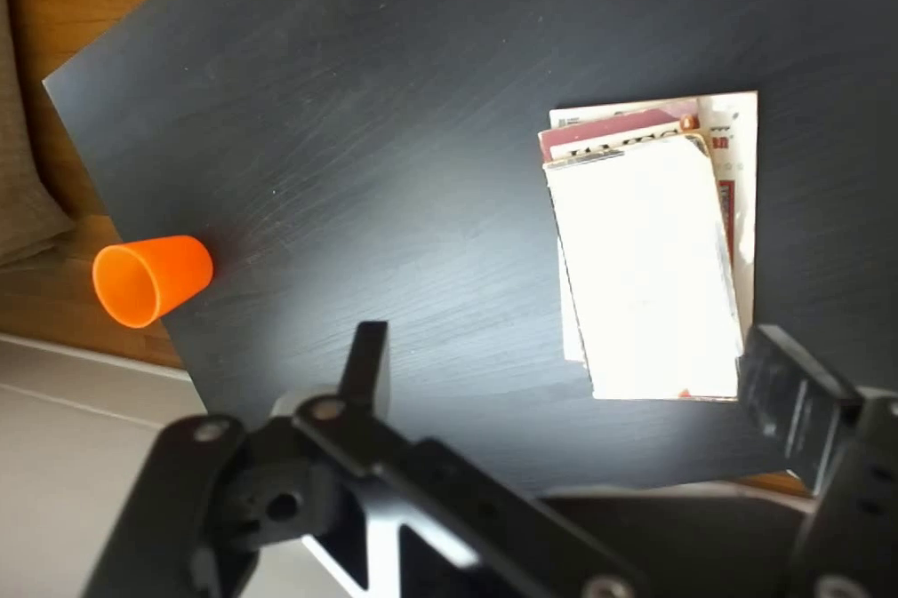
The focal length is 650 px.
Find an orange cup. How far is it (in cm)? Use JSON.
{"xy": [174, 273], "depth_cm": 59.1}
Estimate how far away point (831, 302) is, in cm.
44.0
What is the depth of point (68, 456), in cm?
109.4
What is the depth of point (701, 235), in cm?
42.2
